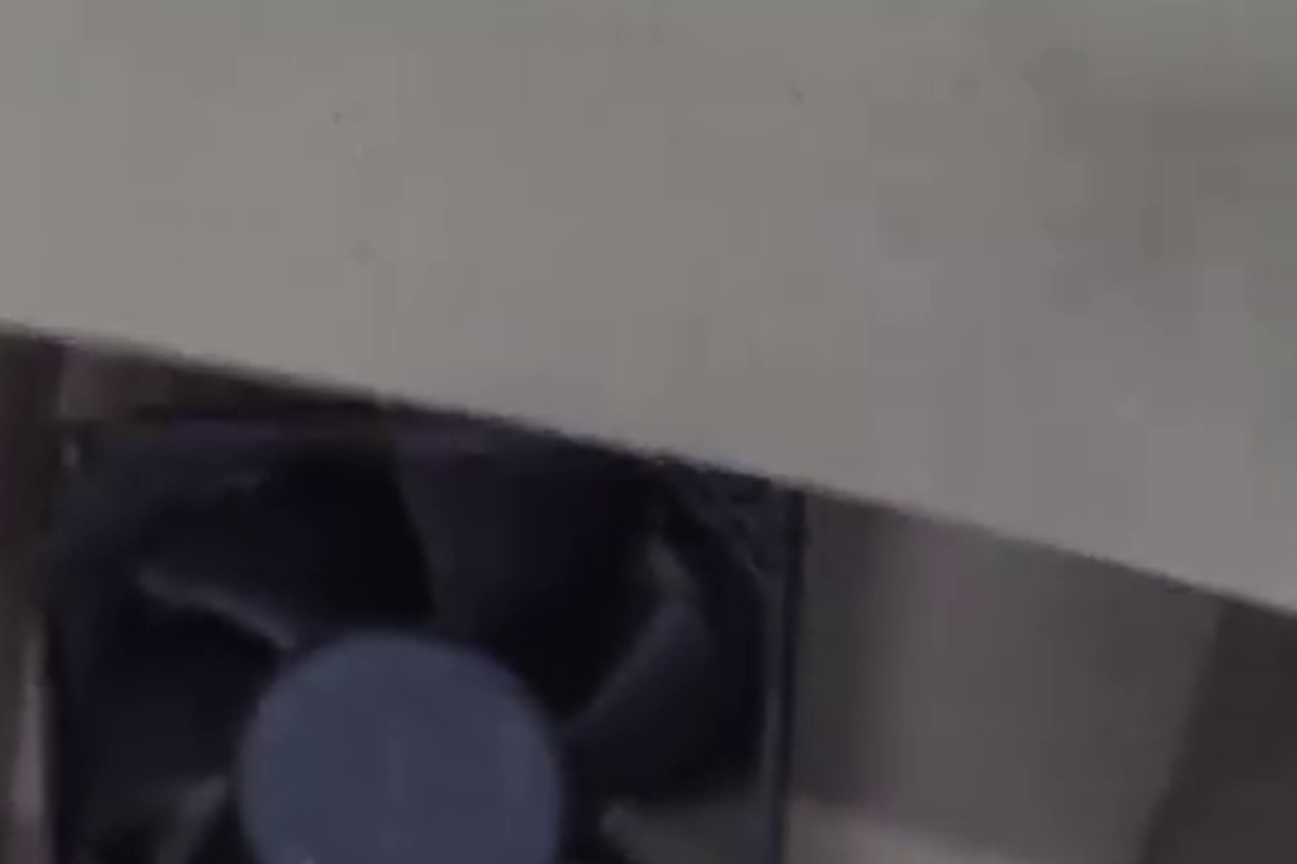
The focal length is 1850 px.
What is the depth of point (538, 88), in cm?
13.6
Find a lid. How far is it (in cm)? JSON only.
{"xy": [598, 135], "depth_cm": 13.6}
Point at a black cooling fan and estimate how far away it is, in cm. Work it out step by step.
Position in the image: (405, 785)
Edges: (59, 754), (782, 791)
Size in pixels = √((782 − 59)² + (791 − 754)²) = 724 px
Physical size ≈ 9.7 cm
Depth = focal length × physical size ÷ size in pixels = 1850 × 9.7 ÷ 724 = 24.8 cm
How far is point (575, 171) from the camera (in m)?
0.139
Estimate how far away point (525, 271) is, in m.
0.145
